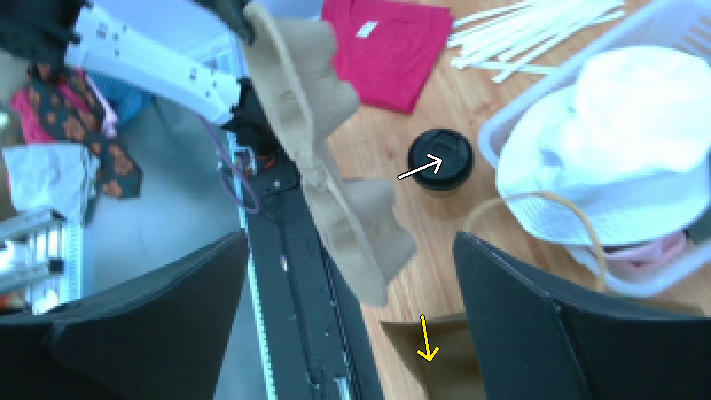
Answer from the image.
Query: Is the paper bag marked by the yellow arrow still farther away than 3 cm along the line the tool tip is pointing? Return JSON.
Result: {"value": true}
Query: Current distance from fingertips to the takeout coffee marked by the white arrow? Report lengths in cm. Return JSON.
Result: {"value_cm": 35.1}
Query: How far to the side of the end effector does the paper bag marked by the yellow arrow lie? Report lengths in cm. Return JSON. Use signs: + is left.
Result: {"left_cm": -11.1}
